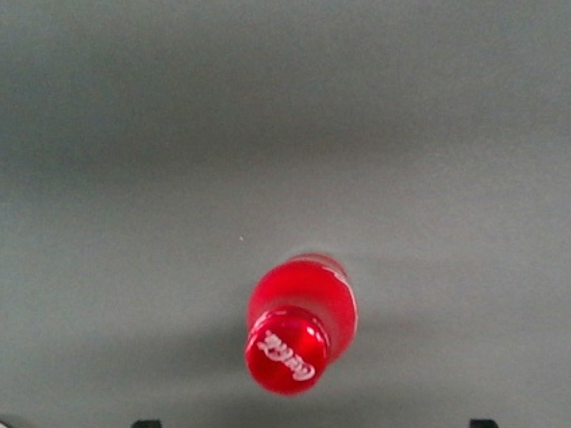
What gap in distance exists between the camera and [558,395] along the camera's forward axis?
330 mm

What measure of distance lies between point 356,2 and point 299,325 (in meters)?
0.26

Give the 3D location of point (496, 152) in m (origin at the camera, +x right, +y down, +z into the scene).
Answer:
(0.143, -0.042, 0.341)

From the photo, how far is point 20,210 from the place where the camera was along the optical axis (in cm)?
36.5

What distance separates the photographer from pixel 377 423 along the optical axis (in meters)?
0.34

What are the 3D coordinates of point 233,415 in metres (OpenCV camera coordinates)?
(-0.035, 0.136, 0.347)

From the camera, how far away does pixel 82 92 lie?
36.5 cm

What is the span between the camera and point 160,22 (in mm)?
363

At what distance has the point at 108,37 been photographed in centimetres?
36.5

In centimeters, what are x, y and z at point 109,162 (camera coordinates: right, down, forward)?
(-11.5, -3.4, 36.2)

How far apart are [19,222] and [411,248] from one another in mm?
262

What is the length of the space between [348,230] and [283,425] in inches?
5.49

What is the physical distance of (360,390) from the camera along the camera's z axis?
0.34 metres

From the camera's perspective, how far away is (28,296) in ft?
1.19

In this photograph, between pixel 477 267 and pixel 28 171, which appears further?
pixel 28 171

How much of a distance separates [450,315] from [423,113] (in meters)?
0.14

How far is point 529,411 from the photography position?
0.33 m

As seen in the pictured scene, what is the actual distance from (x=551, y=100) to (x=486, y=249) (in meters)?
0.11

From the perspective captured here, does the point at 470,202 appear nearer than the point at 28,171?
Yes

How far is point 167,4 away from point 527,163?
263 millimetres

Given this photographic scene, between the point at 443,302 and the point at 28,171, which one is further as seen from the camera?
the point at 28,171
